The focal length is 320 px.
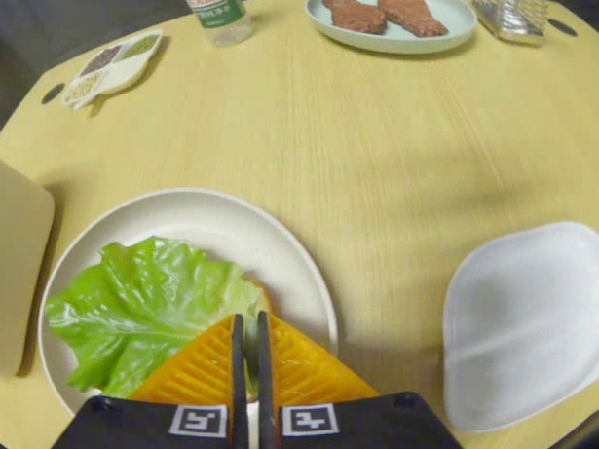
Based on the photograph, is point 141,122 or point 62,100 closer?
point 141,122

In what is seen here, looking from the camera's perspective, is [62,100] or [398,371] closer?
[398,371]

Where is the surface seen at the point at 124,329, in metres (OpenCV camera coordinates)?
(-0.100, 0.074, 0.158)

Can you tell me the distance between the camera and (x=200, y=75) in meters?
0.312

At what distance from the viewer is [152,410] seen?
65 mm

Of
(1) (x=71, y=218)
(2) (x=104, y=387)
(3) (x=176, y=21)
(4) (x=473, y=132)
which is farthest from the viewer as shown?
(3) (x=176, y=21)

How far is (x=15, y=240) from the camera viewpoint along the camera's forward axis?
0.633 feet

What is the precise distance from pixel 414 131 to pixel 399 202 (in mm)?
72

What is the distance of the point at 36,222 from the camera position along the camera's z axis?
0.220 metres

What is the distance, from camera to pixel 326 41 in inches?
12.18

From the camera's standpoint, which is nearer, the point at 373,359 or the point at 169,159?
the point at 373,359

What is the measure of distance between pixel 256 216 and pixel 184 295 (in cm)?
6.6

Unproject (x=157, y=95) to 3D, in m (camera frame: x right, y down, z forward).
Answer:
(-0.158, -0.167, 0.308)

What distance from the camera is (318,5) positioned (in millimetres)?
319

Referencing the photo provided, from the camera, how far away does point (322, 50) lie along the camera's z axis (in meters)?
0.300

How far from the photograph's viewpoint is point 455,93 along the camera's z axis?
23.9cm

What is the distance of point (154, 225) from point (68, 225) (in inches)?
4.49

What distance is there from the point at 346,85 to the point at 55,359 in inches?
13.99

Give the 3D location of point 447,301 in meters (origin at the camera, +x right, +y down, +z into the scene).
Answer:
(0.080, 0.048, 0.154)

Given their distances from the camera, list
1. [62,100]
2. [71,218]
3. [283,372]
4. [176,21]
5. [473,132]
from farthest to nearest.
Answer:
1. [176,21]
2. [62,100]
3. [71,218]
4. [473,132]
5. [283,372]

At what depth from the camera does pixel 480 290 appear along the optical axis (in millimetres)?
154

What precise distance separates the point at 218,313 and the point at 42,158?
1.128ft

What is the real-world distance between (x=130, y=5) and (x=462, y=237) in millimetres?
731
